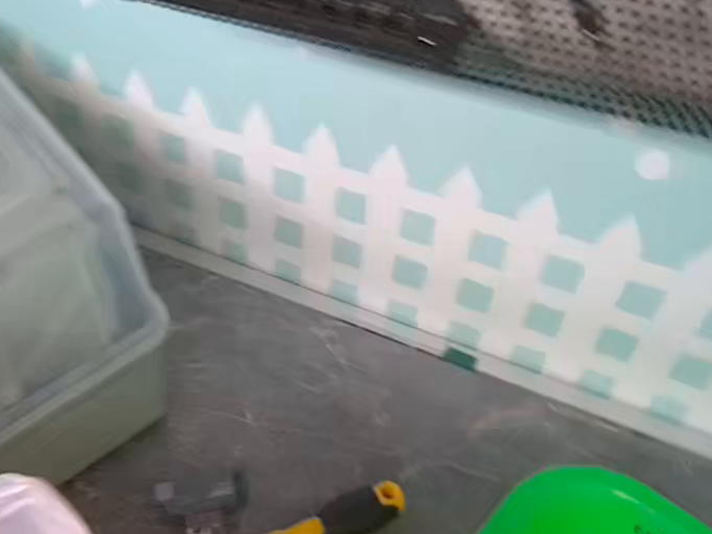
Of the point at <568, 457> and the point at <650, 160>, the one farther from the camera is the point at <568, 457>.
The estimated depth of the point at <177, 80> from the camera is 0.575 m.
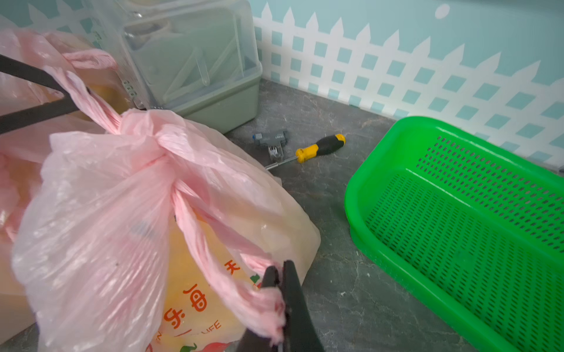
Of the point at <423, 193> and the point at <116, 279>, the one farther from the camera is the point at <423, 193>.
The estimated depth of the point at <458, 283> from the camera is 0.286 m.
